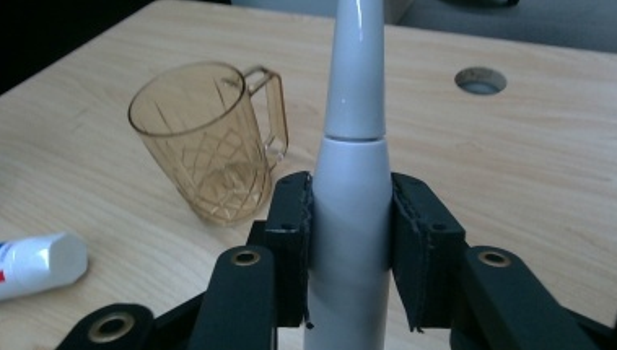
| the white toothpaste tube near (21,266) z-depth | 24 cm |
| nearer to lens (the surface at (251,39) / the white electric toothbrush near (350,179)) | the white electric toothbrush near (350,179) |
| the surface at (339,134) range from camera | 9 cm |
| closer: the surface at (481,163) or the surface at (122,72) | the surface at (481,163) |
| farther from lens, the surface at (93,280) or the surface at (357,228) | the surface at (93,280) |
